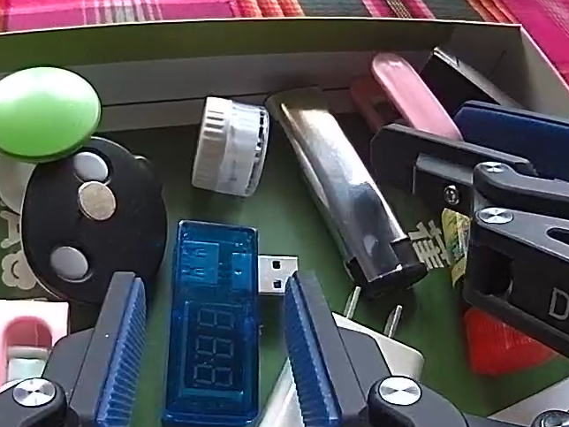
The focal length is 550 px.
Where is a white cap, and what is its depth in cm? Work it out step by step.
Pixel: (231, 144)
Edge pixels: (223, 193), (240, 102)
Span in pixels = √((240 - 223)² + (193 - 102)²) = 93 px
Real span ≈ 2.7 cm
Distance from the camera = focal length · real span / span in pixels = 550 · 2.7 / 93 = 16.0 cm
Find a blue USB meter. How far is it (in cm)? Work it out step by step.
Pixel: (216, 334)
Edge pixels: (170, 323), (259, 329)
Span in pixels = √((259 - 170)² + (329 - 323)²) = 89 px
Real span ≈ 2.2 cm
Distance from the camera = focal length · real span / span in pixels = 550 · 2.2 / 89 = 13.6 cm
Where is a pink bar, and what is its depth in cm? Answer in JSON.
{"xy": [411, 95], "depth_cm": 17.6}
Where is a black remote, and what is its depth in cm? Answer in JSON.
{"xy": [93, 232], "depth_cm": 13.3}
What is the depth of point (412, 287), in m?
0.16
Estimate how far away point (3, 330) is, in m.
0.11
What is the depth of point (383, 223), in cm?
15.9
